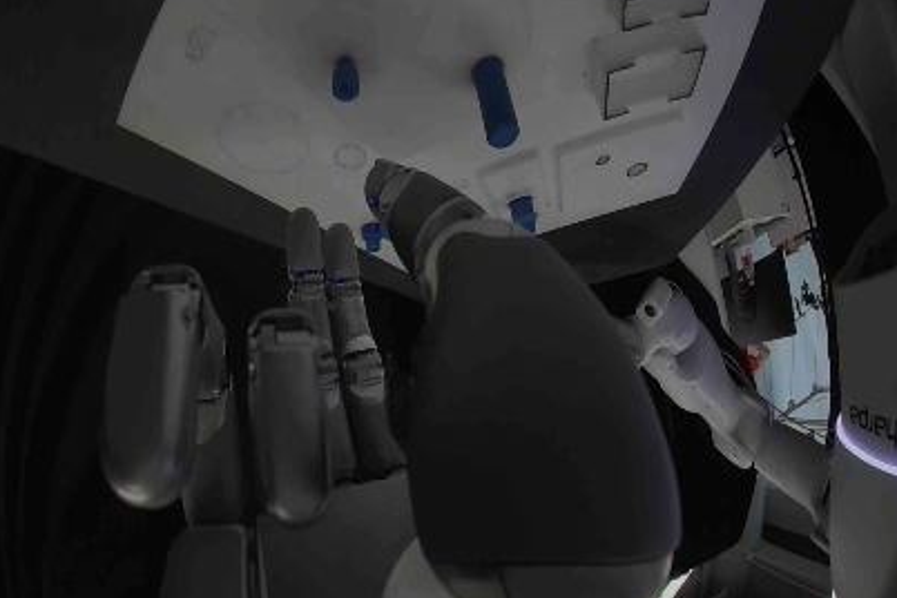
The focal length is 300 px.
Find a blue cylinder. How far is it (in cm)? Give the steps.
Location: (496, 110)
Endpoints: (485, 59), (506, 146)
Size in the image = sqrt((506 - 485)^2 + (146 - 59)^2) = 89 px
True size: about 4.0 cm
Distance from the camera = focal length * true size / size in the image = 300 * 4.0 / 89 = 13.5 cm
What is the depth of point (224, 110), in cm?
15.0
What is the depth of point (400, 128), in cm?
17.6
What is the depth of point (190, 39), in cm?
10.5
